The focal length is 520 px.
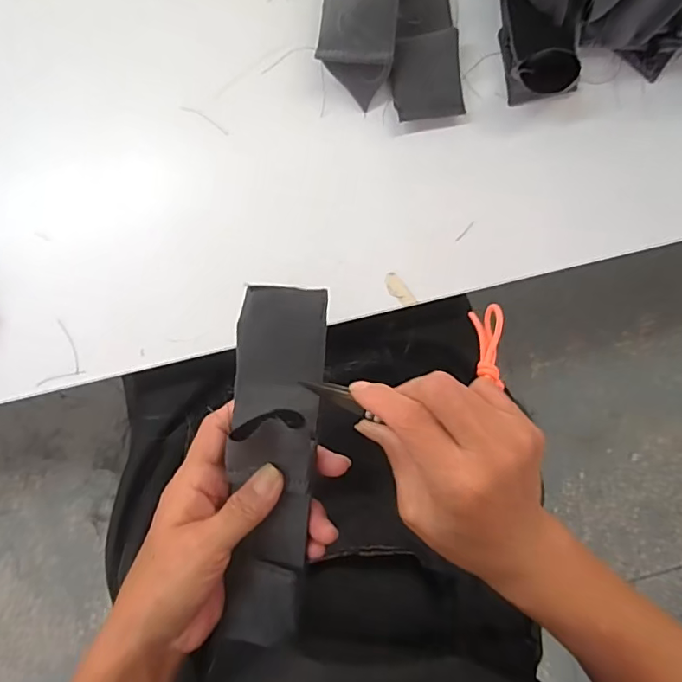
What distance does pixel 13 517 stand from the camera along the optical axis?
3.834 feet

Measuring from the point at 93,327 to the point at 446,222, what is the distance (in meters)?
0.25

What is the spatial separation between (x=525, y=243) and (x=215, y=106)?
23.1cm

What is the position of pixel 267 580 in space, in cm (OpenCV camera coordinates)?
(-3.9, 12.5, 27.3)

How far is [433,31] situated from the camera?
332 mm

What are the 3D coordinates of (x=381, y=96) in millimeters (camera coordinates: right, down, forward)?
(27, -163, 349)

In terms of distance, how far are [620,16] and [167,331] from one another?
34.0 centimetres

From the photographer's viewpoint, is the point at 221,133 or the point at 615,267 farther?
the point at 615,267

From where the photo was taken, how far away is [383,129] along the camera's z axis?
0.36 m

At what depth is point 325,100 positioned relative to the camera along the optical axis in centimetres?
34.9

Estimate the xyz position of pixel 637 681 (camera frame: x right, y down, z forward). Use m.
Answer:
(0.153, 0.176, 0.270)

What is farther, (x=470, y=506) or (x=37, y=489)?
(x=37, y=489)

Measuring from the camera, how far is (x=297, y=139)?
0.35 metres

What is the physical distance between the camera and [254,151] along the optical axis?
1.154ft

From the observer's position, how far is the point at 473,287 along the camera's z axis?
1.201 ft

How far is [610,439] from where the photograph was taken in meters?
1.18

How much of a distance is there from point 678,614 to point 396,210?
4.481ft

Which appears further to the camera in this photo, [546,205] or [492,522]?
[546,205]

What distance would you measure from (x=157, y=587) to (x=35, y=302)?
0.694 ft

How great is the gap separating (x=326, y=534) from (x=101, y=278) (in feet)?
0.73

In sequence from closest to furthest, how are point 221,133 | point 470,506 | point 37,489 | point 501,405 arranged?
point 470,506, point 501,405, point 221,133, point 37,489

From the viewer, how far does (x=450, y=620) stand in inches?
12.71

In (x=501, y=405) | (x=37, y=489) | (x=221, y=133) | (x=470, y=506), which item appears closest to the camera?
(x=470, y=506)
